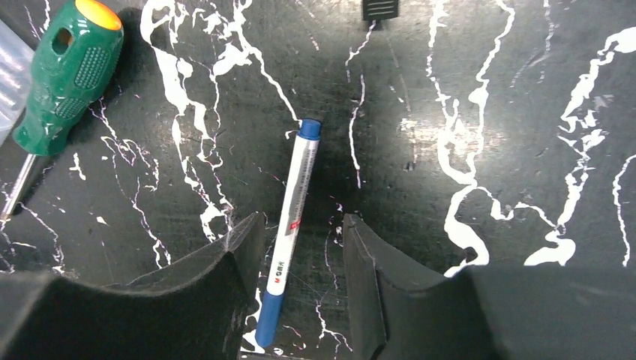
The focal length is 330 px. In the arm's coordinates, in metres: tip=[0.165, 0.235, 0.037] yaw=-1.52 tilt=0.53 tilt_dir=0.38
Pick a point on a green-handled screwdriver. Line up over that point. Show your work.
Green-handled screwdriver: at (64, 83)
Where the gripper would land: (311, 200)
Gap right in the image: about -0.102 m
Gap up in the image: about 0.060 m
Image right, in the arm's axes = (cos(yaw), sin(yaw)) = (cos(-1.52), sin(-1.52)) = (0.051, -0.999)
Image up, in the arm's axes = (-sin(yaw), cos(yaw)) = (0.999, 0.051)
Move = gap right * image right + gap up * image up = -0.102 * (0.051, -0.999) + 0.060 * (0.999, 0.051) = (0.055, 0.105) m
Target = tip + move = (0.165, 0.235) + (0.055, 0.105) = (0.220, 0.340) m
Length of the move = sqrt(0.055^2 + 0.105^2) = 0.119 m
Lined up before moving (within 0.02 m)? 0.119 >= 0.02, so no
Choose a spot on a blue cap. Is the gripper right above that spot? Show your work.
Blue cap: at (270, 319)
Where the gripper would land: (311, 200)
Gap right in the image: about -0.024 m
Gap up in the image: about -0.075 m
Image right, in the arm's axes = (cos(yaw), sin(yaw)) = (cos(-1.52), sin(-1.52)) = (0.051, -0.999)
Image up, in the arm's axes = (-sin(yaw), cos(yaw)) = (0.999, 0.051)
Move = gap right * image right + gap up * image up = -0.024 * (0.051, -0.999) + (-0.075) * (0.999, 0.051) = (-0.076, 0.020) m
Target = tip + move = (0.165, 0.235) + (-0.076, 0.020) = (0.089, 0.255) m
Length of the move = sqrt((-0.076)^2 + 0.020^2) = 0.079 m
Lined up (within 0.02 m)? 0.079 >= 0.02, so no
